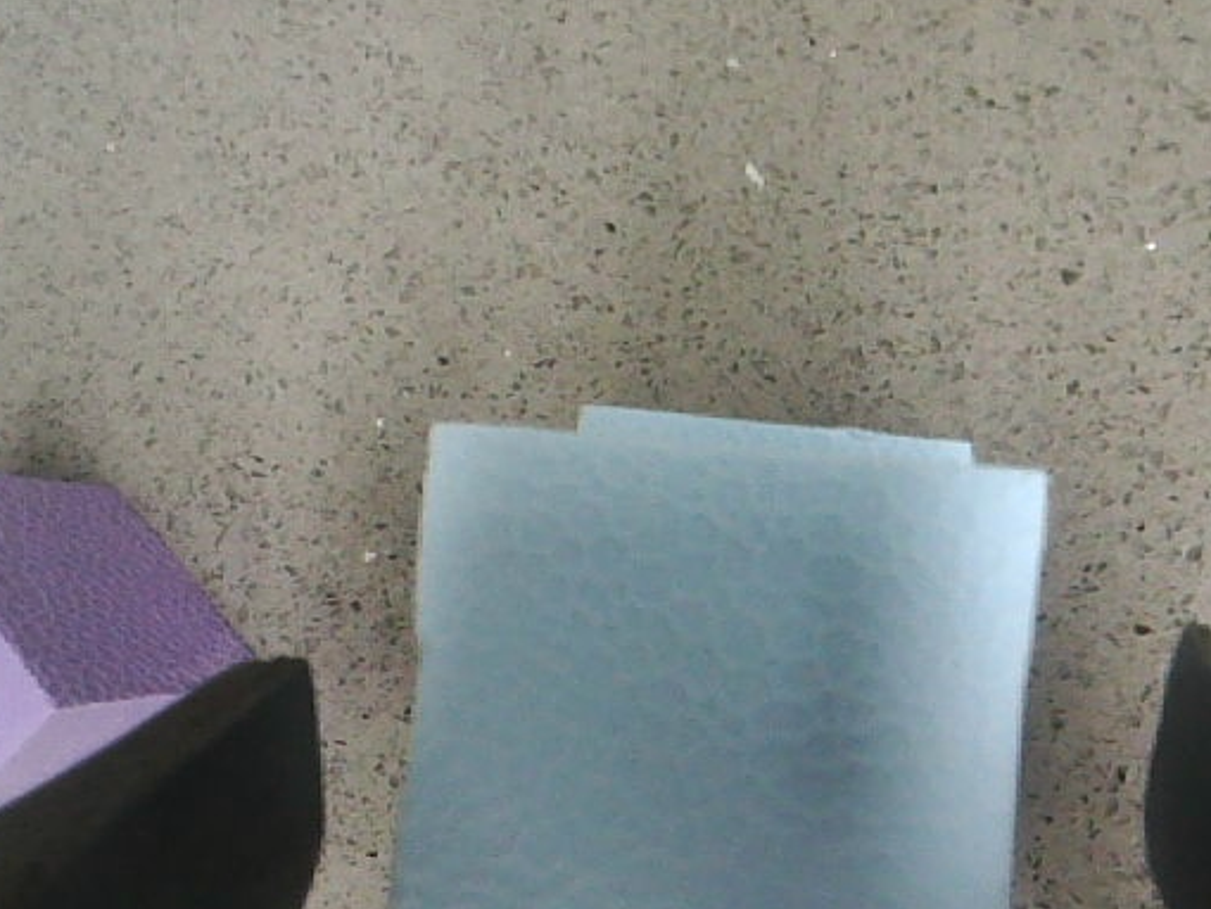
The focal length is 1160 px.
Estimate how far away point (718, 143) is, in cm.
24.2
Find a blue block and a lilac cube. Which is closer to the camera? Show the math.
Blue block: at (713, 791), depth: about 10.5 cm
Lilac cube: at (91, 630), depth: about 21.5 cm
Comparison: 10.5 < 21.5
Answer: blue block
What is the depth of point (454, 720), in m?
0.111
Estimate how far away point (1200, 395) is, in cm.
21.5
